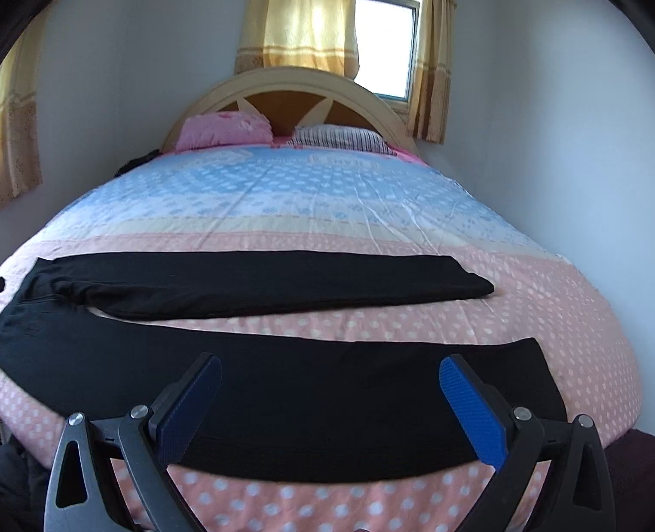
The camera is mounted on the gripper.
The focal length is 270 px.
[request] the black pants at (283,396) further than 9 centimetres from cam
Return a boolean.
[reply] True
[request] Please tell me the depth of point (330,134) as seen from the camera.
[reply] Approximately 143.6 centimetres
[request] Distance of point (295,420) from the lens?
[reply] Approximately 17.8 centimetres
